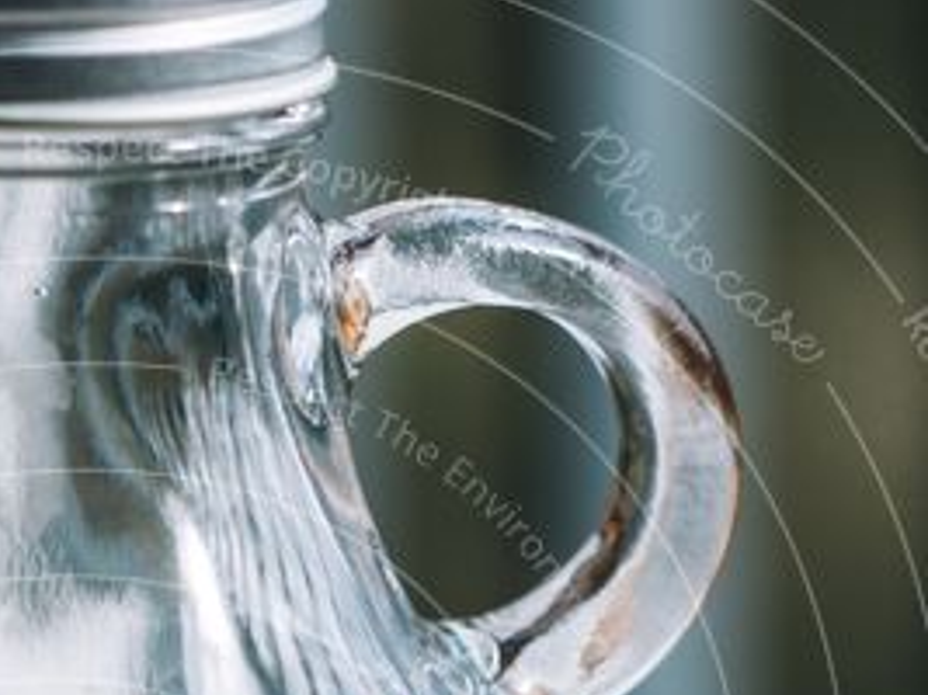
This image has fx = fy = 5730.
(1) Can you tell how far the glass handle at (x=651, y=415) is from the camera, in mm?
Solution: The depth is 493 mm.
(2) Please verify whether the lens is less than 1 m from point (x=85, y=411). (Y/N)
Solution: Y
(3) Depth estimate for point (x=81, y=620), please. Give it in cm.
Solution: It's 47.7 cm away.
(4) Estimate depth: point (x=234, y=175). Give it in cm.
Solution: I'd estimate 46.7 cm.
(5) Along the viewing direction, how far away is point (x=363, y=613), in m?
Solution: Its depth is about 0.490 m.
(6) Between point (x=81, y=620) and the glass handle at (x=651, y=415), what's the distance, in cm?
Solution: Around 5.5 cm.
